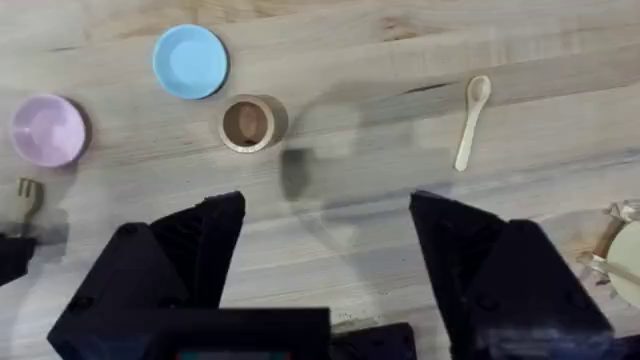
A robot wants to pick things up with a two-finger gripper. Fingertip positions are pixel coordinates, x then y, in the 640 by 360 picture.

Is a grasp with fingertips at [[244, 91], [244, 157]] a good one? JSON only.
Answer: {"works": true}

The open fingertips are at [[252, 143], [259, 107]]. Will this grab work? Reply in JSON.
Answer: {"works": false, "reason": "too_narrow"}

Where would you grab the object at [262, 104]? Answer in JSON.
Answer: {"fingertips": [[252, 161], [259, 88]]}

